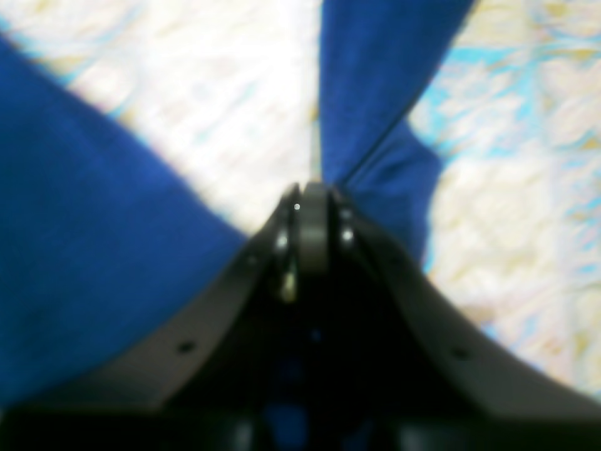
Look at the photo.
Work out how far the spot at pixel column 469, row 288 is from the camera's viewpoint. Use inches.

8.9 inches.

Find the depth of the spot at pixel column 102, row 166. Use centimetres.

19.8 centimetres, roughly.

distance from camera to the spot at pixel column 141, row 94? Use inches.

That's 8.4 inches.

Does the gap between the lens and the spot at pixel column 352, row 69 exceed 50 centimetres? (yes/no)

No

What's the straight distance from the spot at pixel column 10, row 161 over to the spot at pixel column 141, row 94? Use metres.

I'd say 0.077 metres.

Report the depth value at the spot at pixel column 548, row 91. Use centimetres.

I'd say 24.7 centimetres.

